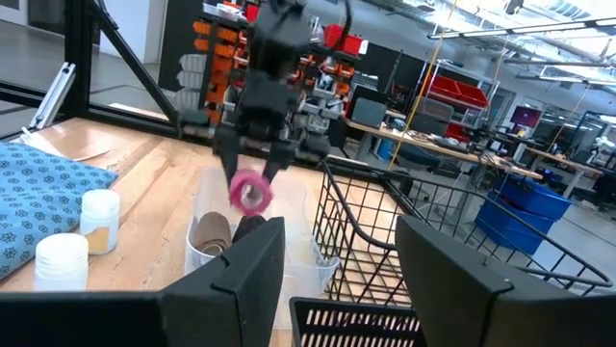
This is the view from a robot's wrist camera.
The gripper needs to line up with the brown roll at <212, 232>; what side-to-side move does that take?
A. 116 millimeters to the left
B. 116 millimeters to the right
A.
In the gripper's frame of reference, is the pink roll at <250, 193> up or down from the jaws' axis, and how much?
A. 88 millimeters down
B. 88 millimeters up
A.
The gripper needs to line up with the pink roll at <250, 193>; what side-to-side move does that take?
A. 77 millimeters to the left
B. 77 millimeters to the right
A.
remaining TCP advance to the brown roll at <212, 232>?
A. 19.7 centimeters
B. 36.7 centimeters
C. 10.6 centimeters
A.
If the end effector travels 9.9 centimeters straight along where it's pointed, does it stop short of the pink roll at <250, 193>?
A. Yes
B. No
A.
